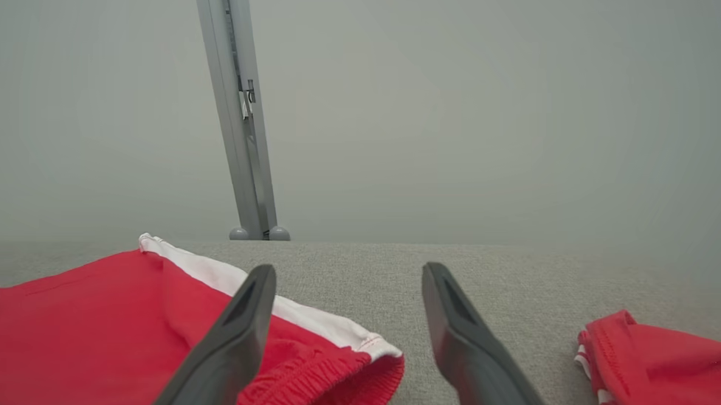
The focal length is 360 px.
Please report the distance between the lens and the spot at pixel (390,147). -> about 0.630 metres
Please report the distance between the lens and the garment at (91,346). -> about 0.209 metres
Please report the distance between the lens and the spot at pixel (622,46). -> about 0.544 metres
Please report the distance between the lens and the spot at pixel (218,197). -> about 0.682 metres
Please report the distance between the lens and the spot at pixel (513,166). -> about 0.622 metres
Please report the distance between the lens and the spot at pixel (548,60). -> about 0.561 metres
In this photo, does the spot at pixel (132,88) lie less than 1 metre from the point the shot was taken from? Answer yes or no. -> yes
